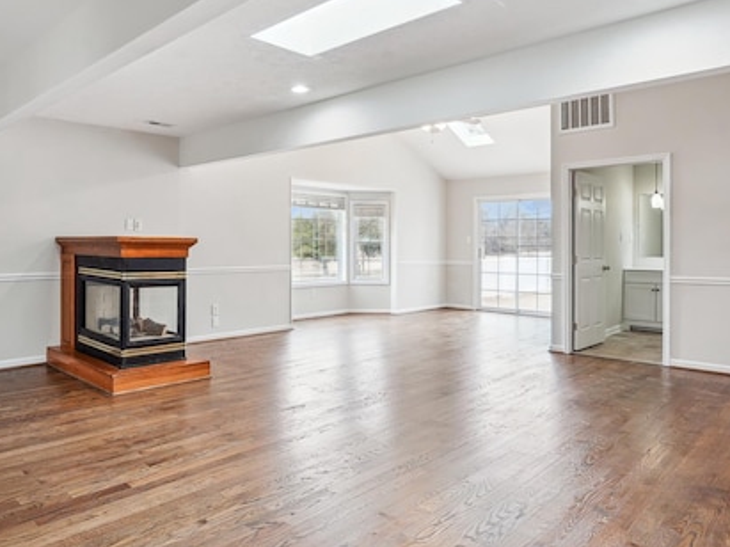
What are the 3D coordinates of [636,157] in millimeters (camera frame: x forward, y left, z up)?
(5665, -2543, 1109)

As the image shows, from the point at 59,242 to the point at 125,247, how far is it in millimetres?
1348

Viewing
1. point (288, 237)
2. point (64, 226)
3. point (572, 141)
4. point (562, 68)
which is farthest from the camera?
point (288, 237)

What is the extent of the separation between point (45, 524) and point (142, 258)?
2495mm

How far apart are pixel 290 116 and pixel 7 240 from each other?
2.84 meters

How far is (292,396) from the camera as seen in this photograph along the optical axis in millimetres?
4186

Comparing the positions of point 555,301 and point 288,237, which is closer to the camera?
point 555,301

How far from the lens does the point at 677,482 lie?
9.47 feet

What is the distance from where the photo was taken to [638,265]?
8.12 metres

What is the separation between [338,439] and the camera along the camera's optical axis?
129 inches

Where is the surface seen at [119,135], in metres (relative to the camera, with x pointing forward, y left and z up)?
(5.53, 2.59, 1.46)

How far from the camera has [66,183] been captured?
510 cm

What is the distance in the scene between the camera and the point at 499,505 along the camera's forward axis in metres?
2.53

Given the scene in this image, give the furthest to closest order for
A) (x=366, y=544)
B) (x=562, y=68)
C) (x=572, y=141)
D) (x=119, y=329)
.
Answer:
(x=572, y=141), (x=119, y=329), (x=562, y=68), (x=366, y=544)

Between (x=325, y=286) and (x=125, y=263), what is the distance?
4950mm

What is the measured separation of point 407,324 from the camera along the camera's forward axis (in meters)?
8.27

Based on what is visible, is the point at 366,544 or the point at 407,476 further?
the point at 407,476

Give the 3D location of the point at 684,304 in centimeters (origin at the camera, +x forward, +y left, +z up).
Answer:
(548, -287, -28)

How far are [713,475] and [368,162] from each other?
21.8ft

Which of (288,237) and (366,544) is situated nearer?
(366,544)

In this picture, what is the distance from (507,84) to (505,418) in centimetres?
217

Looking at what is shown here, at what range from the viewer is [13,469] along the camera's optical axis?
261 cm

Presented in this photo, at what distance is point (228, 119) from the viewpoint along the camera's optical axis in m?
5.33
